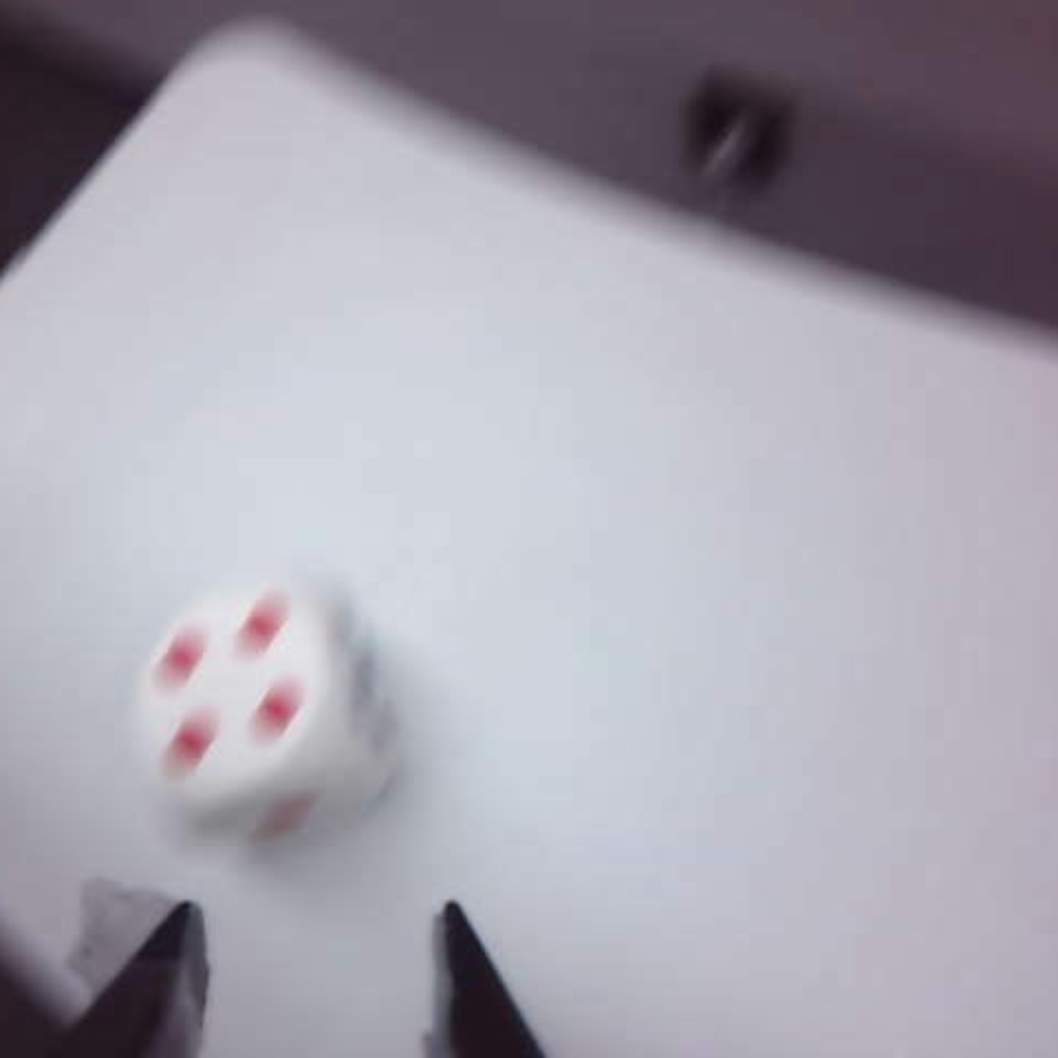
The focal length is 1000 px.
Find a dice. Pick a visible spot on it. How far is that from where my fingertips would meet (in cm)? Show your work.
Where the fingertips would meet: at (315, 916), depth ≈ 9.6 cm
Dice: at (261, 704), depth ≈ 37.0 cm
Forward = object depth - fingertip depth = 37.0 - 9.6 = 27.4 cm
Right of the fingertips ≈ -4.6 cm
Down from the fingertips ≈ 2.9 cm
Straight-line distance = sqrt(forward^2 + right^2 + down^2) = sqrt(27.4^2 + (-4.6)^2 + 2.9^2) = 27.9 cm
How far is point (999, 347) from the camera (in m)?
0.44
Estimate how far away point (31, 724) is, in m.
0.48
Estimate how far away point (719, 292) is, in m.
0.49
